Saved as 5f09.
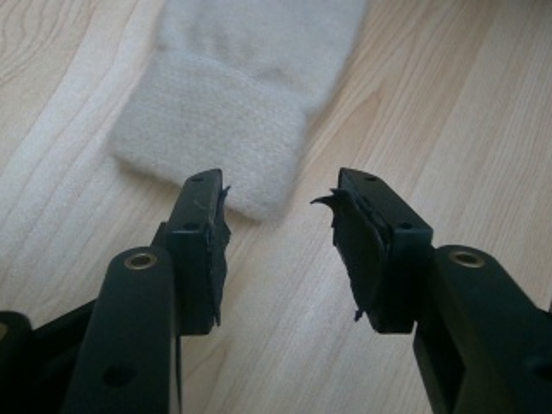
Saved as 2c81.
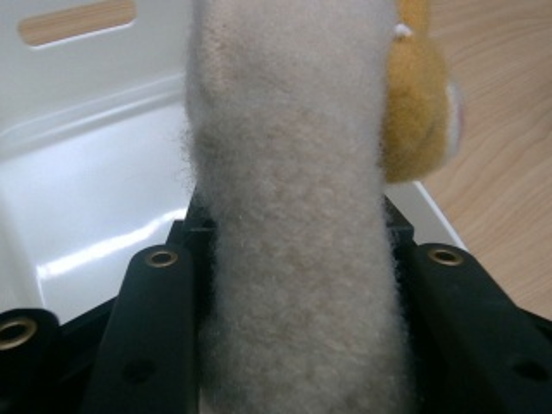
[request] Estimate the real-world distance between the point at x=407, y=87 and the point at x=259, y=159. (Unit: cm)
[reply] 4 centimeters.
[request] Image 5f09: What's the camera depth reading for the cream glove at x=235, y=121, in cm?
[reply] 16 centimeters.
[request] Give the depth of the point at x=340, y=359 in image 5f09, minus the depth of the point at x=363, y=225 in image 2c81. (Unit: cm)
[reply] 8 centimeters.
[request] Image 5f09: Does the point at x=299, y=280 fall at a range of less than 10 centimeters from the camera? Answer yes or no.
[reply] No.
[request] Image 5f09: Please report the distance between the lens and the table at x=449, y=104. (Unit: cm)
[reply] 20 centimeters.
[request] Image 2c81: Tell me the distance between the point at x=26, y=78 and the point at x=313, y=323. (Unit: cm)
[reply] 27 centimeters.
